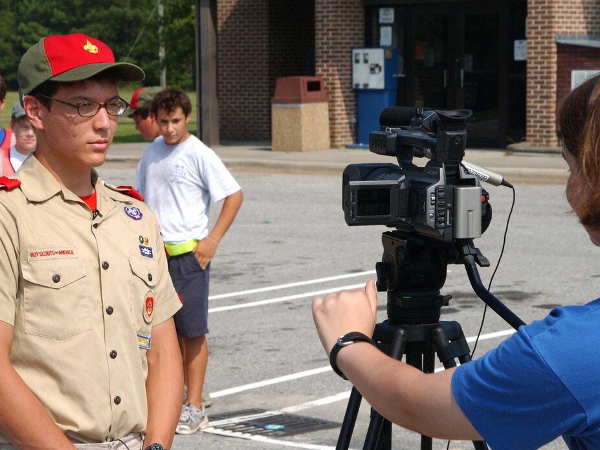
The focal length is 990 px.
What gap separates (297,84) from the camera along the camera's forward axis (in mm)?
21314

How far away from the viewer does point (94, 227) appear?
108 inches

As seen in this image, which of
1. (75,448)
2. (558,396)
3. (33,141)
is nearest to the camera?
(558,396)

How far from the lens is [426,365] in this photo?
307 cm

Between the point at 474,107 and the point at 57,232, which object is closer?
the point at 57,232

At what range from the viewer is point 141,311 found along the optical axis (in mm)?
2784

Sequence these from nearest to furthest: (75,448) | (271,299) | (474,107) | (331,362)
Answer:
(331,362), (75,448), (271,299), (474,107)

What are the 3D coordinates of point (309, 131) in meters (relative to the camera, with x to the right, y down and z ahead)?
(0.21, -2.06, 21.72)

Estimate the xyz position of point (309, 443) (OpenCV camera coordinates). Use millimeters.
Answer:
(48, 1161, 5267)

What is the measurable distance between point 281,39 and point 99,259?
22799 mm

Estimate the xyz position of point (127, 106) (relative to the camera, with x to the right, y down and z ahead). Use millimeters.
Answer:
(-519, -357, 2977)

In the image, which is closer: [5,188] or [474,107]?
[5,188]

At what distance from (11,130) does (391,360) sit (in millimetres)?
4851

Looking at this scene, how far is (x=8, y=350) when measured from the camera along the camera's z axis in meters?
2.52

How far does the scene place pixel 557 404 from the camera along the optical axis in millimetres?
1677

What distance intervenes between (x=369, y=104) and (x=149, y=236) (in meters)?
19.7

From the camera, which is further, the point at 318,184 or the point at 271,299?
the point at 318,184

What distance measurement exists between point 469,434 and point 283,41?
2374cm

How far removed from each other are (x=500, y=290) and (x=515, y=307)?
2.43 feet

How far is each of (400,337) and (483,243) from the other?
27.4 ft

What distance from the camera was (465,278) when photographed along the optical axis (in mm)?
9494

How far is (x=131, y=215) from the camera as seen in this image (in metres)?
2.87

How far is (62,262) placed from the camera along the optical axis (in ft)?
8.59
